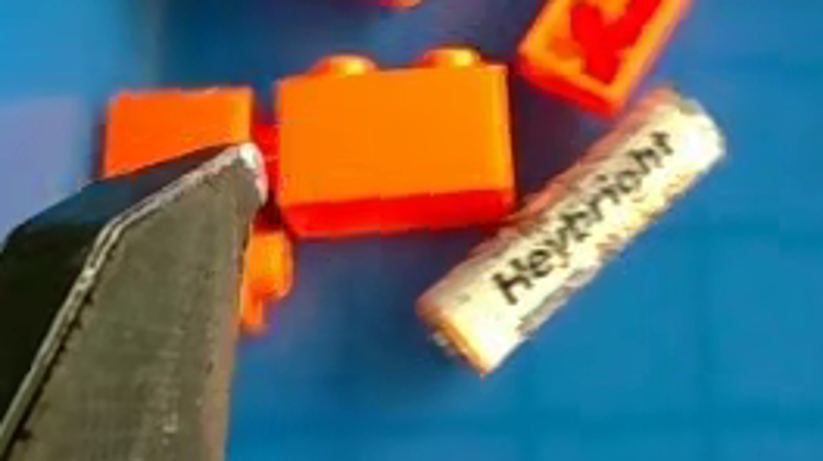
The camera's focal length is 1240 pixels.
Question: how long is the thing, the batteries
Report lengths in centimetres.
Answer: About 4.8 cm.

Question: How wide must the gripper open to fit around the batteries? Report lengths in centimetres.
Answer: It's about 1.3 cm across.

